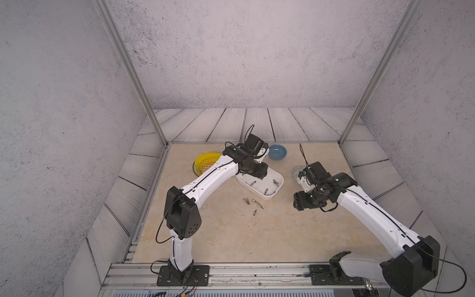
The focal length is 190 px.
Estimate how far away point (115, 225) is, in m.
0.79
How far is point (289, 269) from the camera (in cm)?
76.5
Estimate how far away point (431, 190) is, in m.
0.68
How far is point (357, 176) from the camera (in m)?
1.11
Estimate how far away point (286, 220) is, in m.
0.90
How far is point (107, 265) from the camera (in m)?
0.75
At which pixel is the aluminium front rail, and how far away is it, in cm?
(225, 280), 73.6 cm
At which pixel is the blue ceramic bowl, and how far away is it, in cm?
(276, 152), 116.1 cm
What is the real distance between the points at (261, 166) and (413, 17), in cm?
83.0
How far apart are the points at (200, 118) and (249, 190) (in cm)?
52.5
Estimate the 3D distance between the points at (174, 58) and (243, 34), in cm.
33.4
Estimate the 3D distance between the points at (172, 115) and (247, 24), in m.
0.63
